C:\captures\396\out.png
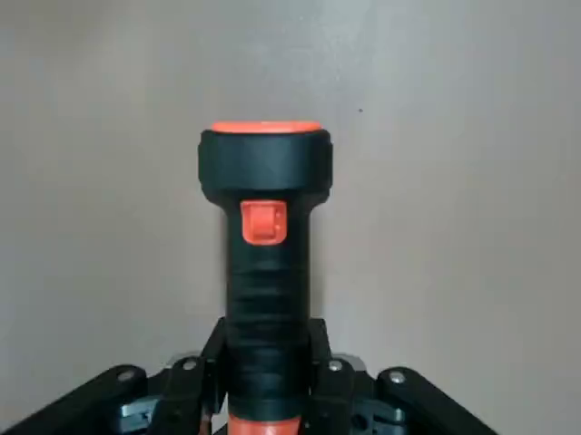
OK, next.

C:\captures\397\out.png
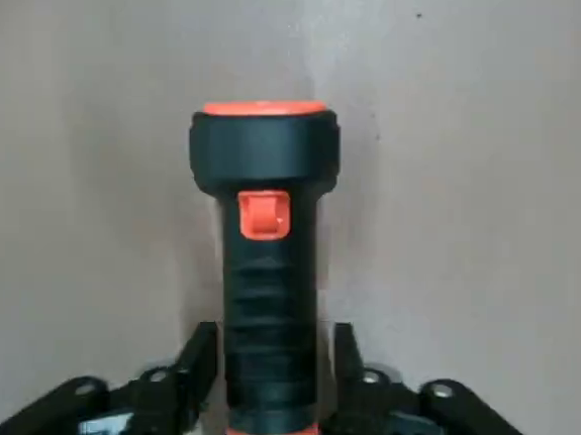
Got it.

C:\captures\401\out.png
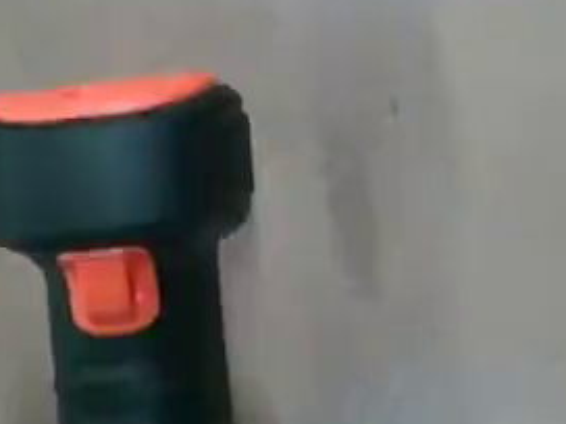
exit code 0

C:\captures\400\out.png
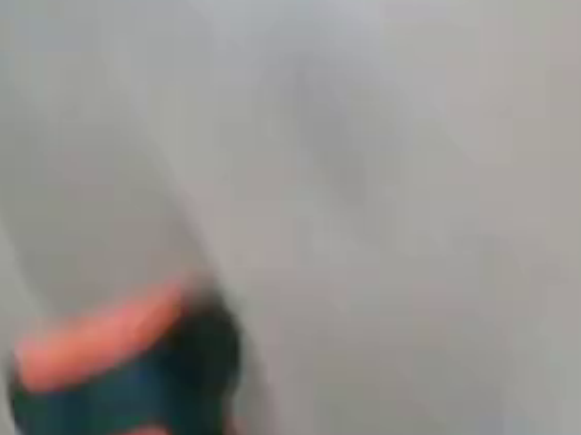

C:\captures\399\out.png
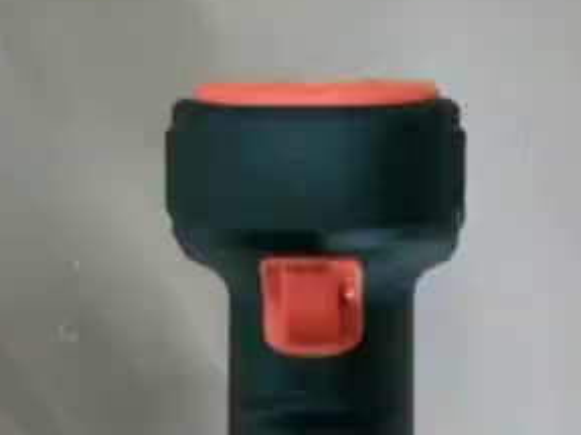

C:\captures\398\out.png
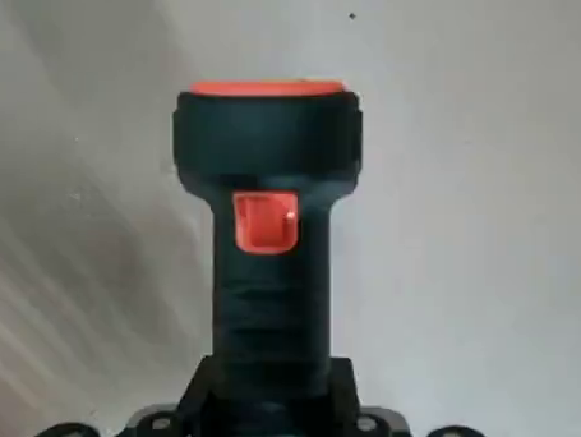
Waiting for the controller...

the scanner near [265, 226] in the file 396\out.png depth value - 11 cm.
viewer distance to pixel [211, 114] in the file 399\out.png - 11 cm.
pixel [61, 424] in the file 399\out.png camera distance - 43 cm.
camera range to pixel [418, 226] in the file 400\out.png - 25 cm.
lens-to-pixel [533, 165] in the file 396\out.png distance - 24 cm.
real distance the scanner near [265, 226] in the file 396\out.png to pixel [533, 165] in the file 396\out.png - 22 cm.
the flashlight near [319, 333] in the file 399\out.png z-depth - 11 cm.
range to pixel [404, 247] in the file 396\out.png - 25 cm.
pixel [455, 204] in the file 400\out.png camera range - 24 cm.
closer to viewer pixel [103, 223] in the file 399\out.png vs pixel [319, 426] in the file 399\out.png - Pixel [319, 426] in the file 399\out.png.
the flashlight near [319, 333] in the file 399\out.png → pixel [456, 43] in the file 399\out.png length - 25 cm.
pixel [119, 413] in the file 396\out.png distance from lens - 10 cm.
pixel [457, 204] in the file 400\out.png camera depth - 24 cm.
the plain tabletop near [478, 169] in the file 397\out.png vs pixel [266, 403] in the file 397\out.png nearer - Pixel [266, 403] in the file 397\out.png.
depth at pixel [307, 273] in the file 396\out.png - 13 cm.
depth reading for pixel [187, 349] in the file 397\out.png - 13 cm.
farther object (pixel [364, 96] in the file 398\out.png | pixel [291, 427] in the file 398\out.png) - Pixel [364, 96] in the file 398\out.png.
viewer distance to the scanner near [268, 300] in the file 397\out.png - 12 cm.
